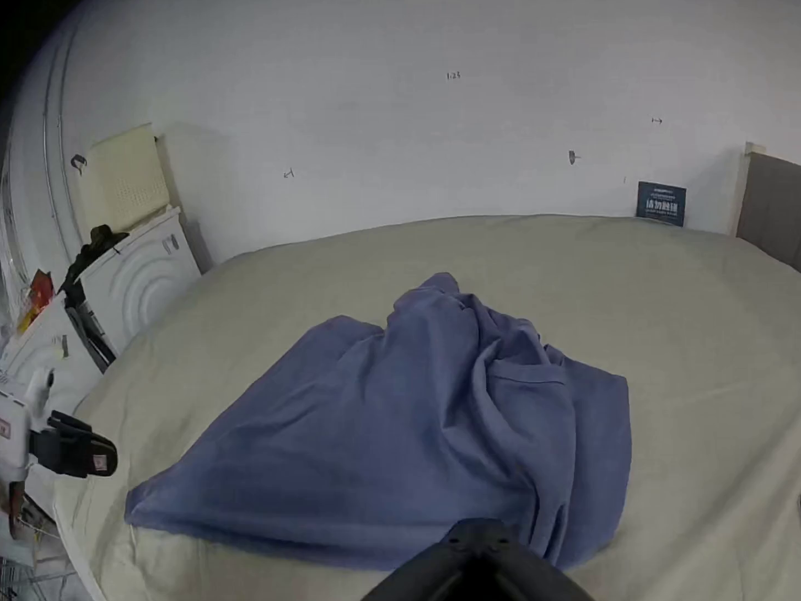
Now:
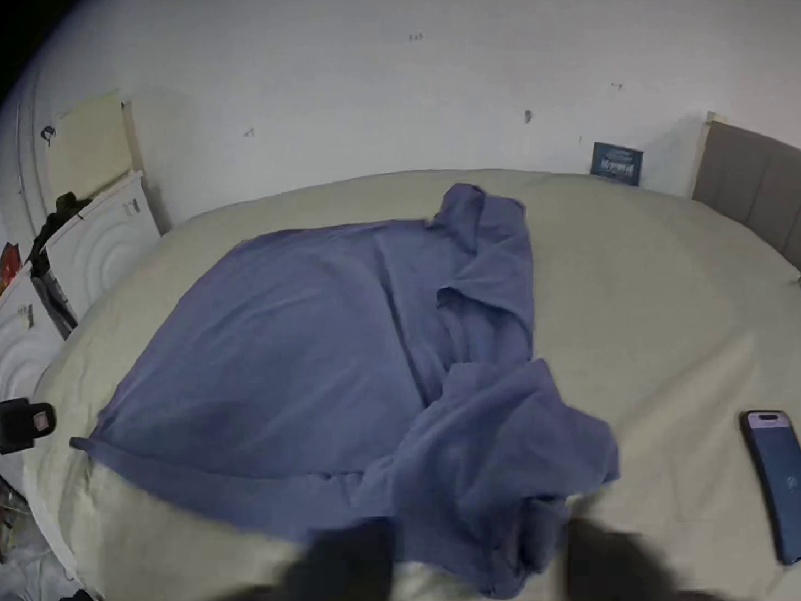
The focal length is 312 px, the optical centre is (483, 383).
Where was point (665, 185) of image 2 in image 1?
[709, 223]
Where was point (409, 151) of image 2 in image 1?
[453, 195]
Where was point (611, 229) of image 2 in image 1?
[672, 288]
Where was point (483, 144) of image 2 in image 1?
[528, 187]
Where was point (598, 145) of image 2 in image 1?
[642, 185]
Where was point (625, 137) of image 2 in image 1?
[668, 174]
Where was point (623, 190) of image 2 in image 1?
[670, 233]
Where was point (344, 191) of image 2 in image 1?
[391, 239]
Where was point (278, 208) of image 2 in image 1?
[324, 255]
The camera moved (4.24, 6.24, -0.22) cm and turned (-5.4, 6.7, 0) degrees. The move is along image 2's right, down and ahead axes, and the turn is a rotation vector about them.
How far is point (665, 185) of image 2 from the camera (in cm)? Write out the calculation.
In image 1: (709, 223)
Lens distortion: too large to triangulate
Estimated depth ≈ 83.1 cm
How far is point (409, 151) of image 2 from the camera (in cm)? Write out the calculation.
In image 1: (453, 195)
Lens distortion: too large to triangulate
Estimated depth ≈ 79.8 cm
